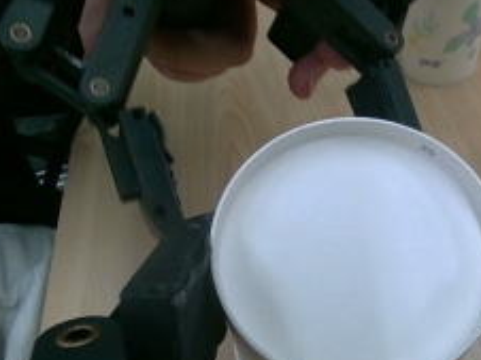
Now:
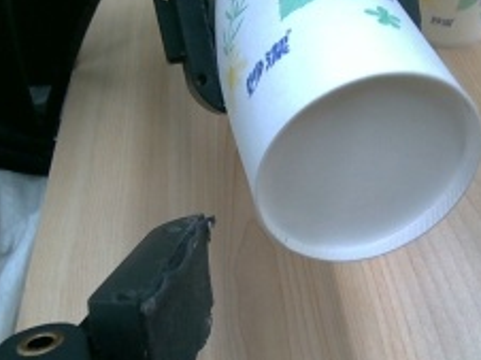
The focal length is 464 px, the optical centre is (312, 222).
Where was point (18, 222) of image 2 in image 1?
[23, 274]
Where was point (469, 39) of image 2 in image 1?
[458, 77]
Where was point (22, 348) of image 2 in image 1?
on the gripper
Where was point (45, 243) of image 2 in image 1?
[52, 299]
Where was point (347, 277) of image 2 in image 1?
hidden
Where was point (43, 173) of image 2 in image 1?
[45, 224]
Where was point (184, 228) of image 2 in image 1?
on the gripper
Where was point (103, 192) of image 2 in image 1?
[106, 245]
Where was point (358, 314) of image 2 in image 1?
out of view
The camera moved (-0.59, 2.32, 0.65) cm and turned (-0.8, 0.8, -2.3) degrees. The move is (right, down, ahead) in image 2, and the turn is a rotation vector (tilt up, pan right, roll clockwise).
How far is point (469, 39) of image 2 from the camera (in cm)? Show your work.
In image 1: (458, 77)
Lens distortion: small
With the camera's turn undone = (458, 77) rotated by (0.8, -0.8, 2.3) degrees = (457, 76)
Parallax in y = 76 − 39 = 37 px
Pixels from centre = 76 − 222 = -146 px
Depth = (focal length × move down − pixels from centre × move ahead) / parallax = (464 × 2.32 − (-146) × 0.65) / 37 = (1076.48 − (-94.9)) / 37 = 1171.38 / 37 = 31.7 cm
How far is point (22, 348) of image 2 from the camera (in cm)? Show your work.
In image 1: it moves with the camera, so can't triangulate
Estimated depth ≈ 6.1 cm
